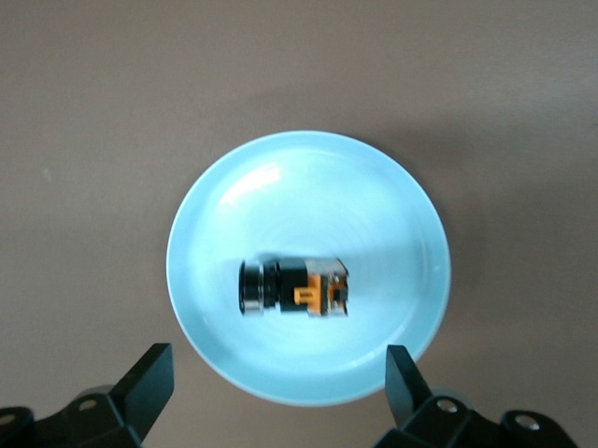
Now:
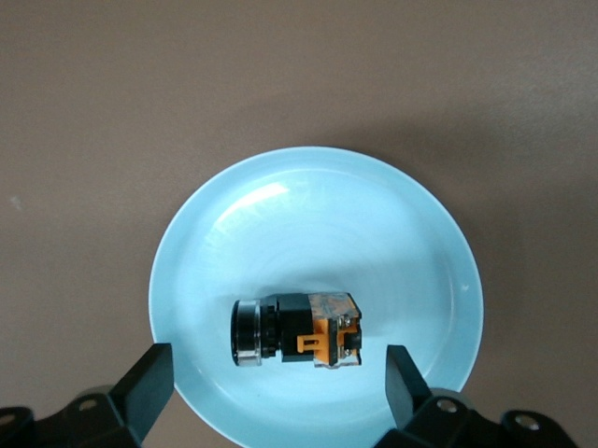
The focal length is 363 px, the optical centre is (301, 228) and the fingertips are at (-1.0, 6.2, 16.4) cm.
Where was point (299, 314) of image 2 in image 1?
[296, 272]
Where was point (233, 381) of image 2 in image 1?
[238, 333]
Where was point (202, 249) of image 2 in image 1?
[212, 219]
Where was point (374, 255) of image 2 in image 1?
[361, 228]
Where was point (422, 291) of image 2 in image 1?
[401, 261]
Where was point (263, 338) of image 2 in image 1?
[265, 293]
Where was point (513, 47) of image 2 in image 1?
[481, 52]
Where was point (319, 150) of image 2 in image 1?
[316, 134]
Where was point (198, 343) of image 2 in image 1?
[208, 300]
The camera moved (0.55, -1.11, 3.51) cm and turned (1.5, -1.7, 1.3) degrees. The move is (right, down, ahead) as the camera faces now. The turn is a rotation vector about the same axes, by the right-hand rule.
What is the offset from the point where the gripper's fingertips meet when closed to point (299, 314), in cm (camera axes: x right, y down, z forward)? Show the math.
Same point in image 1: (296, 272)
Lens distortion: small
Without the rotation = (296, 272) rotated by (-1.5, 1.7, -1.3) degrees = (308, 282)
Disparity in y = 282 - 314 = -32 px
Pixels from centre = 282 - 228 = 54 px
Depth = (focal length * move down - pixels from centre * move ahead) / disparity = (363 * (-1.11) - 54 * 3.51) / (-32) = (-402.93 - 189.54) / (-32) = -592.47 / (-32) = 18.5 cm
Right of the camera = (x - centre x) * depth / focal length = (299 - 301) * 18.5 / 363 = -0.1 cm
Down from the camera = (y - centre y) * depth / focal length = (314 - 228) * 18.5 / 363 = 4.4 cm
From the fingertips = (right, down, depth) - fingertips = (-0.1, 4.4, 18.5) - (-1.0, 6.2, 16.4) = (0.9, -1.8, 2.1) cm
Between the fingers? no
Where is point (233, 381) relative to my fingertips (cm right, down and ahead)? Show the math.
Same point in image 1: (238, 333)
Lens distortion: small
Without the rotation = (238, 333) rotated by (-1.5, 1.7, -1.3) degrees = (251, 344)
Disparity in y = 344 - 381 = -37 px
Pixels from centre = 344 - 228 = 116 px
Depth = (focal length * move down - pixels from centre * move ahead) / disparity = (363 * (-1.11) - 116 * 3.51) / (-37) = (-402.93 - 407.16) / (-37) = -810.09 / (-37) = 21.9 cm
Right of the camera = (x - centre x) * depth / focal length = (233 - 301) * 21.9 / 363 = -4.1 cm
Down from the camera = (y - centre y) * depth / focal length = (381 - 228) * 21.9 / 363 = 9.2 cm
From the fingertips = (right, down, depth) - fingertips = (-4.1, 9.2, 21.9) - (-1.0, 6.2, 16.4) = (-3.1, 3.0, 5.5) cm
Between the fingers? no
